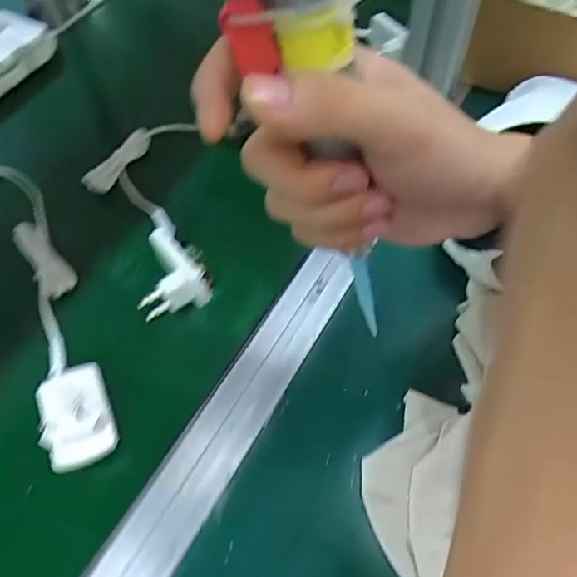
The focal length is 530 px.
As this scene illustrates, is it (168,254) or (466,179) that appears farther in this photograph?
(168,254)

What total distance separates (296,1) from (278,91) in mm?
28

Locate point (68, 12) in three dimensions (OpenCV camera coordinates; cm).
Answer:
(-25.1, -31.4, 61.7)

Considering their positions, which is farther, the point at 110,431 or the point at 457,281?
the point at 457,281

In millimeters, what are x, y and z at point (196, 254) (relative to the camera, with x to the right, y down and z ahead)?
(-68, -24, 391)

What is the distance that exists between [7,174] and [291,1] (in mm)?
378

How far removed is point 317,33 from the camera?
0.589ft

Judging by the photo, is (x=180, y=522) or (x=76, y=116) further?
(x=76, y=116)

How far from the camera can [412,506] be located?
0.985 feet

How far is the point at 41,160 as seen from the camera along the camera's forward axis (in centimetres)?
60.4

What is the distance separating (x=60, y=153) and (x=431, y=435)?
52.5 cm

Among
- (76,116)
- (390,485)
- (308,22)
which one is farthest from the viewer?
(76,116)

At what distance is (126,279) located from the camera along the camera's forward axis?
0.418 metres

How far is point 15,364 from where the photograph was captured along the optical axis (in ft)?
1.591

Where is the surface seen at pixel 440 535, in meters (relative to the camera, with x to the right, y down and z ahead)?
(0.084, 0.137, 0.288)

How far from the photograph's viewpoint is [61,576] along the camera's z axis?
44.4 centimetres

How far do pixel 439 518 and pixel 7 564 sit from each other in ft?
1.219

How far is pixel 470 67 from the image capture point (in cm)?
51.4

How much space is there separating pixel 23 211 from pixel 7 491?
25.1 cm

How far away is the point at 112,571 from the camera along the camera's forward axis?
303mm

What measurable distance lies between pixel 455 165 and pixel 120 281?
0.292 m

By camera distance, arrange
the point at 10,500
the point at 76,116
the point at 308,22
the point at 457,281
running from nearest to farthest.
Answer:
the point at 308,22 → the point at 457,281 → the point at 10,500 → the point at 76,116

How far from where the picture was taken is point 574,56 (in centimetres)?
51.2
